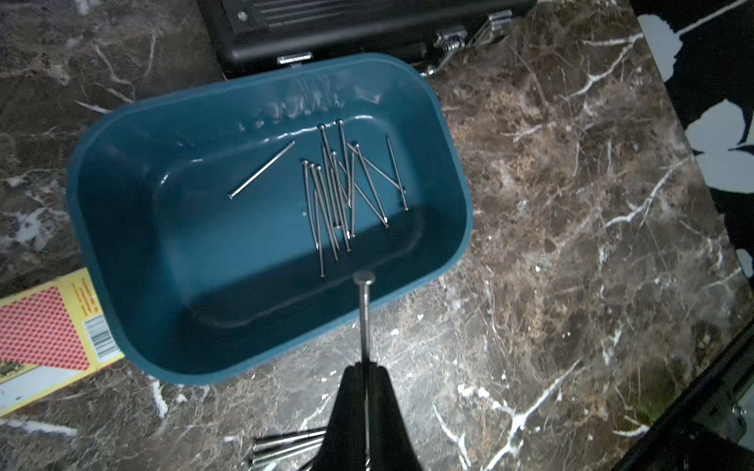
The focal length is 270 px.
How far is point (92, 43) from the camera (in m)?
0.210
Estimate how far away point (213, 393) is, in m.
0.212
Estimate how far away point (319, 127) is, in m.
0.246
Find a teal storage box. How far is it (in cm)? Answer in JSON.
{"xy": [121, 227], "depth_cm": 18.3}
